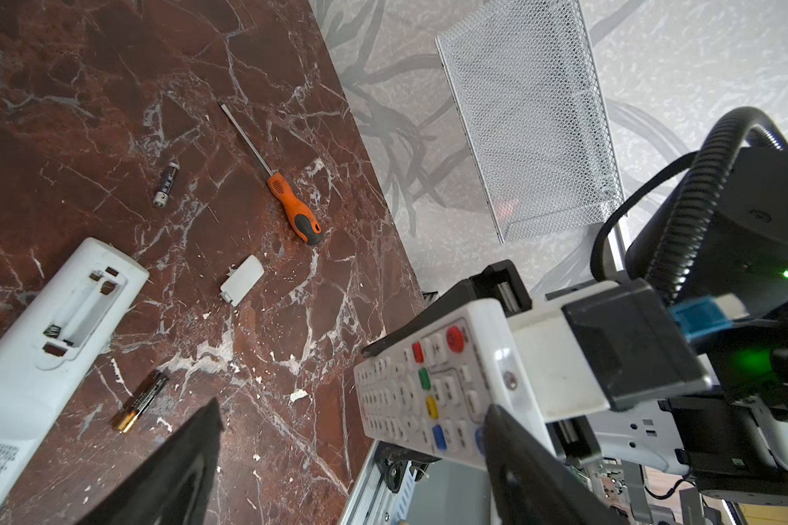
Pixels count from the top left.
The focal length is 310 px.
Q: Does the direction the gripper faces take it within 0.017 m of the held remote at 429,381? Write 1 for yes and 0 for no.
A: 0
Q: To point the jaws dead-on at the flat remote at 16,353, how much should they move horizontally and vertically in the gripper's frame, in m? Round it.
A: Move 0.20 m left and 0.05 m down.
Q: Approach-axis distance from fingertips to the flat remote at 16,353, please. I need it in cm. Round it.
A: 8 cm in the pointing direction.
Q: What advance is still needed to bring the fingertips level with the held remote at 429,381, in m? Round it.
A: Estimated 0.03 m.
